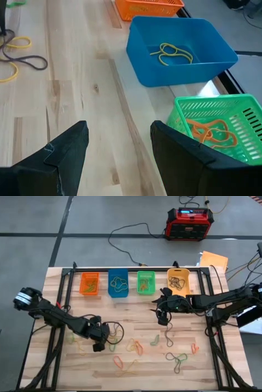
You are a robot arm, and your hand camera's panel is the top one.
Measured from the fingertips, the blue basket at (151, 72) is 0.212 meters away.
